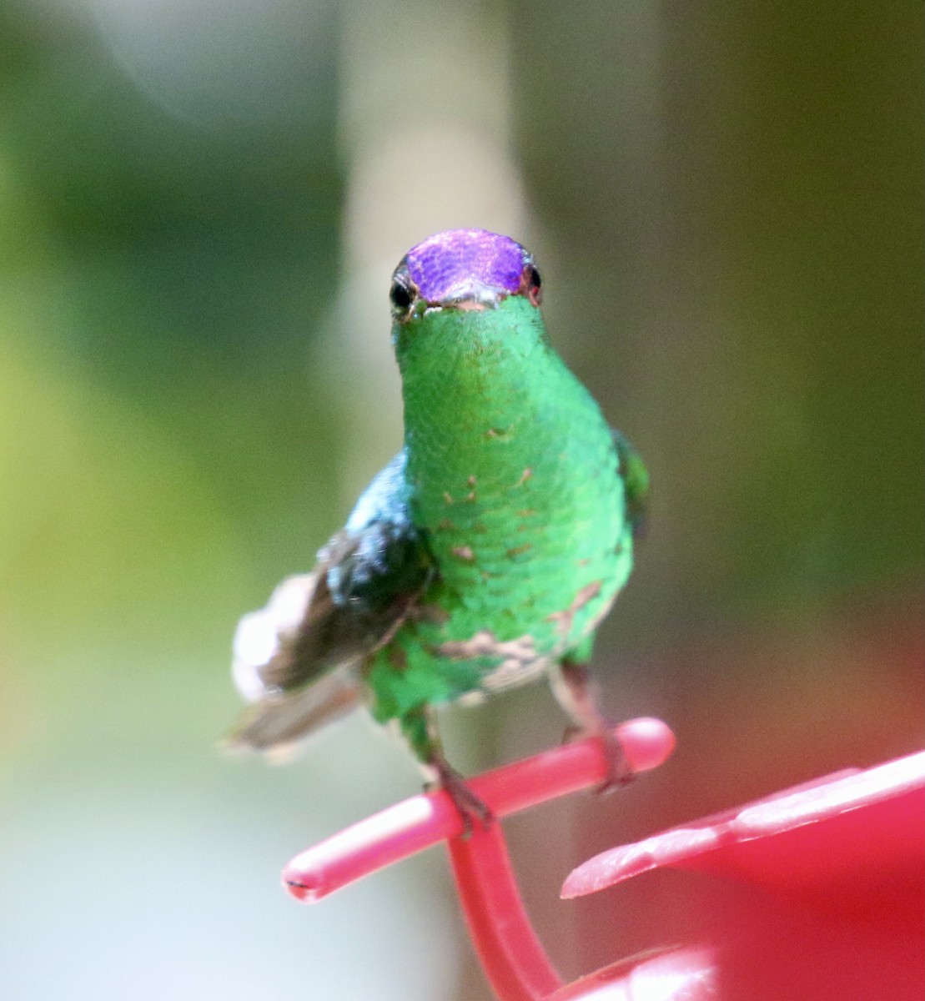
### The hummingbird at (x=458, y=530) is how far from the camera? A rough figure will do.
12 centimeters

